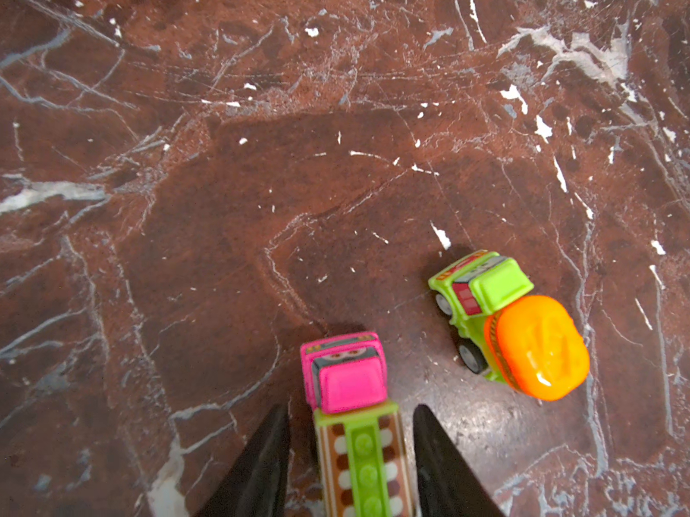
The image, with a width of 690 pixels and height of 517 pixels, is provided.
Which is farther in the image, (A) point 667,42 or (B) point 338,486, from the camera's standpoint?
(A) point 667,42

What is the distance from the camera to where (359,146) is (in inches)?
5.32

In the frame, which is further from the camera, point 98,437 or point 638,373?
point 638,373

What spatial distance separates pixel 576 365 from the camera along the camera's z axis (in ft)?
0.293

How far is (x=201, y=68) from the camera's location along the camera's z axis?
133 mm

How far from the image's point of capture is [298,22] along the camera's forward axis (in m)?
0.144

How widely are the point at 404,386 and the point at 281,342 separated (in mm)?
52

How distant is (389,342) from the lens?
0.120 metres

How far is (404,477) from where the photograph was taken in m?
0.081

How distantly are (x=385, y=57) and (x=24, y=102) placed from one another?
156 millimetres

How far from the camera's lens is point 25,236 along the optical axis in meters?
0.112

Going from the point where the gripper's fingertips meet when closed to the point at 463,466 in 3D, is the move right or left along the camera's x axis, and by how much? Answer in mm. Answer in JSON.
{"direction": "right", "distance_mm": 25}

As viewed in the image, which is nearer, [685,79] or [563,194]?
[563,194]

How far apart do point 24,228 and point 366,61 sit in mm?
157

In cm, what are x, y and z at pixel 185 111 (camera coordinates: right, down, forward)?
(-6.9, -6.0, 12.8)

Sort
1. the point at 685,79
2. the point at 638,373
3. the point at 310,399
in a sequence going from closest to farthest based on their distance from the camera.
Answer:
the point at 310,399, the point at 638,373, the point at 685,79

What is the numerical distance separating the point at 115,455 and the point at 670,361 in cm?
23.7

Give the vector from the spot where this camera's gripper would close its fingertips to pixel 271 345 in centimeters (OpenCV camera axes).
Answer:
(-3.1, -1.9, 2.1)

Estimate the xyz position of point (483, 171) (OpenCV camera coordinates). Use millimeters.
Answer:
(68, -40, 141)

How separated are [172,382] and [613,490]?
184 millimetres

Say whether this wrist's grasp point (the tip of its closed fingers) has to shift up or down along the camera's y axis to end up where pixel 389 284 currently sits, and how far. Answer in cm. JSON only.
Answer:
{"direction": "up", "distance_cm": 4.0}

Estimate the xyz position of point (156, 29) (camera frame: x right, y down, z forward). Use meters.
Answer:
(-0.085, -0.097, 0.134)

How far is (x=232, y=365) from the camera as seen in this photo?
0.112 m

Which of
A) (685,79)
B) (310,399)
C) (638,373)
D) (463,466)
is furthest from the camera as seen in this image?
(685,79)

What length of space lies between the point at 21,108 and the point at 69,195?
0.040 meters

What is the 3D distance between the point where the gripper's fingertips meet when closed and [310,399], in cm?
1.6

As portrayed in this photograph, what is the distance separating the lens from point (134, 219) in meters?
0.118
